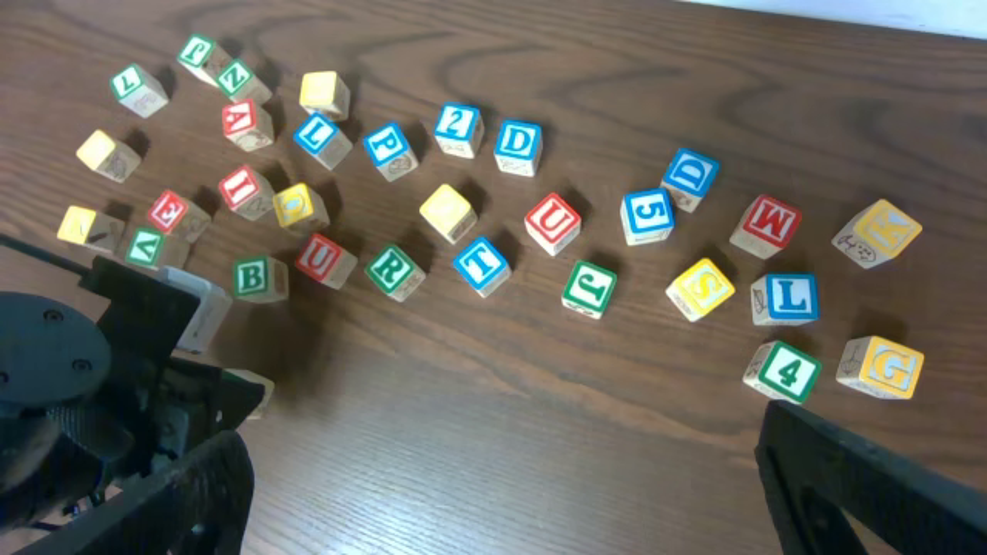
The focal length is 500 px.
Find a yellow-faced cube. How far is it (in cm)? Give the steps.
Pixel: (700, 287)
Endpoints: (685, 271), (714, 307)
Span in pixels = sqrt((714 - 685)^2 + (307 - 271)^2) = 46 px
Actual span: about 3.0 cm
Distance = focal length * actual span / span in pixels = 500 * 3.0 / 46 = 32.6 cm
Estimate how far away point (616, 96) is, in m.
0.41
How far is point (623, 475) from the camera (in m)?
0.34
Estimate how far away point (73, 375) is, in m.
0.22
